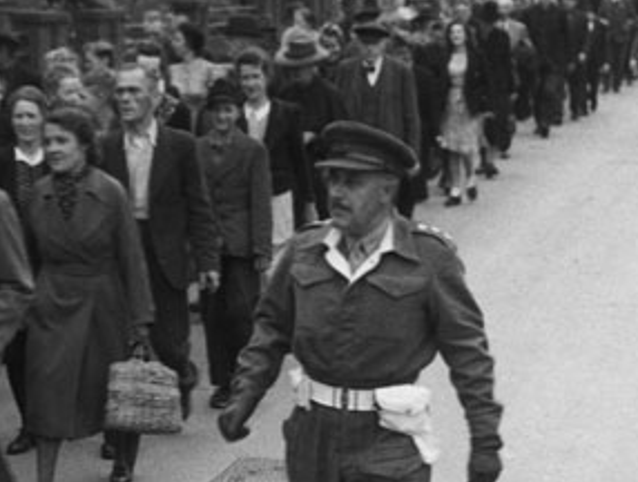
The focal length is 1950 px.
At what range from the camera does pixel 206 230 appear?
9.62 m

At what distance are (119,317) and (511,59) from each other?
12.8 meters

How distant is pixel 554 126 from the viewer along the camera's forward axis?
87.5 ft

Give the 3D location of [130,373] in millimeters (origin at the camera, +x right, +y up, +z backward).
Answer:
(-799, -563, -8256)

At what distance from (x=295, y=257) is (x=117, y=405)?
2.49 metres

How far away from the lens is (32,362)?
8.50 m

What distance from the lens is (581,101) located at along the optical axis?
1098 inches

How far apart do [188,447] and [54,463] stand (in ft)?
4.52

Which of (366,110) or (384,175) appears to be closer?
(384,175)

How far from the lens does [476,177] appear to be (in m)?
20.6

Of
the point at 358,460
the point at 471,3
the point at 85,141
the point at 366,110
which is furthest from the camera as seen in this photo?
the point at 471,3

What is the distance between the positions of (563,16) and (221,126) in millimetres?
15780

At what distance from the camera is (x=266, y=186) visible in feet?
34.1

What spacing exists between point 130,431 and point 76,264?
0.78 metres

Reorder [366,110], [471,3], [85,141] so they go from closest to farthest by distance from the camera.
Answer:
1. [85,141]
2. [366,110]
3. [471,3]

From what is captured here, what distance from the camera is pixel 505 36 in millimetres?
19825

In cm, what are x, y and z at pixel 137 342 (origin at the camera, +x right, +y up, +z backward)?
(-80, -44, -853)

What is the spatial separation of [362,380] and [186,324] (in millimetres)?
4181

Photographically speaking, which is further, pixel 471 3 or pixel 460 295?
pixel 471 3

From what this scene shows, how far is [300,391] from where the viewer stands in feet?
19.5

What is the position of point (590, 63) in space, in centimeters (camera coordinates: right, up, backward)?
(385, 252, -2825)

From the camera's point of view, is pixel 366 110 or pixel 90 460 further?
pixel 366 110

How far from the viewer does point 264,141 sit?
11661mm
